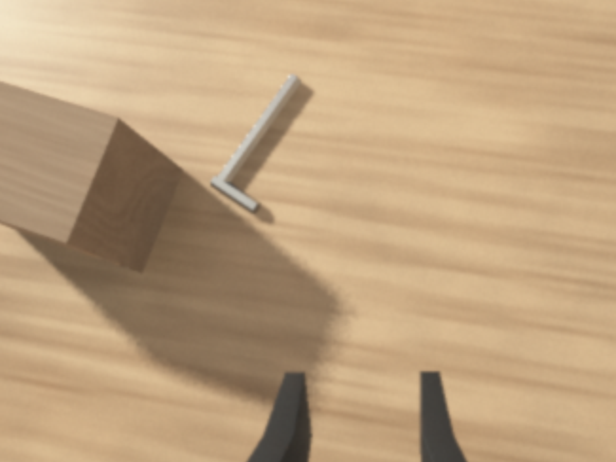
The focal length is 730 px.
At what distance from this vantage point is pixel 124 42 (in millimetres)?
254

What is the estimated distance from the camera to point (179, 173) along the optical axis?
0.773ft

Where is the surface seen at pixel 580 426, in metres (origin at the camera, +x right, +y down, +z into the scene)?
(0.075, 0.054, 0.191)

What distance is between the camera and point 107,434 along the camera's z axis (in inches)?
8.77

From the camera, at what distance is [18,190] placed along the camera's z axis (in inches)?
7.89

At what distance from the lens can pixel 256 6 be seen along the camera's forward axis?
24.6cm

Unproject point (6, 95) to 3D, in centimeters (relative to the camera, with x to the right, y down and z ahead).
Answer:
(-7.8, -3.5, 20.8)

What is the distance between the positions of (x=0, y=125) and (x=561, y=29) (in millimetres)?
160

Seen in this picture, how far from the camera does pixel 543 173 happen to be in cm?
21.1

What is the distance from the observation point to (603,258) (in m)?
0.20

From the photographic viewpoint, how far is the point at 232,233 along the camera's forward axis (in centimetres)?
22.9

